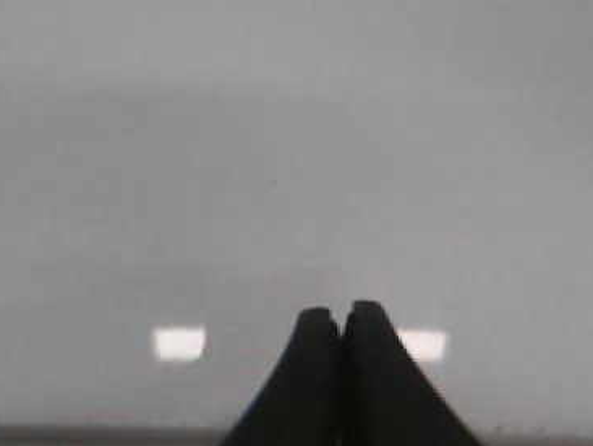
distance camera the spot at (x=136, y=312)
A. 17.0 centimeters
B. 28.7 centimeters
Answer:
A. 17.0 centimeters
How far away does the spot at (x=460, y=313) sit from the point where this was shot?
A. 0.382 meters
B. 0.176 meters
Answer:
B. 0.176 meters
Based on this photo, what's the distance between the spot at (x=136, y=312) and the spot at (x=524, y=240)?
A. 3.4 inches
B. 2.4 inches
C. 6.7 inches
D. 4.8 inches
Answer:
A. 3.4 inches
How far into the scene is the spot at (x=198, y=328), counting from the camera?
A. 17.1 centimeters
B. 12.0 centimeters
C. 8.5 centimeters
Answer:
A. 17.1 centimeters
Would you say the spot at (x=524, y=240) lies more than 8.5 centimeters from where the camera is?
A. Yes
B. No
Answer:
A. Yes
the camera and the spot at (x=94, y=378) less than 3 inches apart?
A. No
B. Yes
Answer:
A. No
